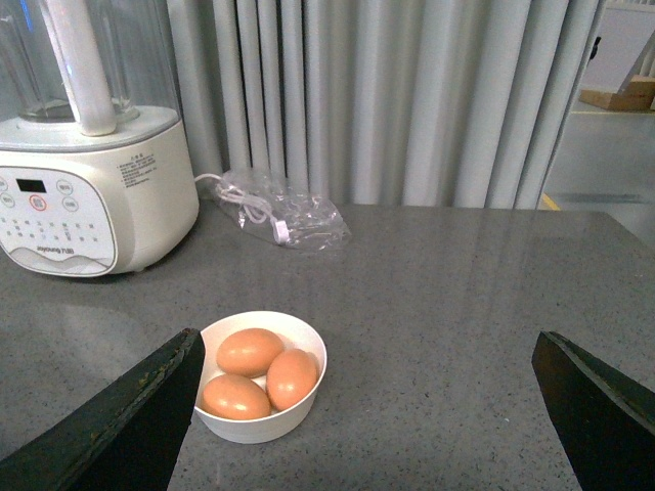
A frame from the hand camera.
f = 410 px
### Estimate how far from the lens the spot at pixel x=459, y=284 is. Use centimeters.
Approximately 51.0 centimeters.

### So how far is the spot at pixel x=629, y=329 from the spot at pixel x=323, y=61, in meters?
Approximately 0.523 meters.

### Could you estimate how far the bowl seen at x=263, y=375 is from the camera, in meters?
Approximately 0.355 meters.

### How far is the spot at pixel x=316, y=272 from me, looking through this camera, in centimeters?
Approximately 53.4 centimeters.

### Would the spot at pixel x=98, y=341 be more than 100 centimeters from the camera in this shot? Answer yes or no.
No.

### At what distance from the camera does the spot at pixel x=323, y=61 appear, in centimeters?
Approximately 60.4 centimeters.

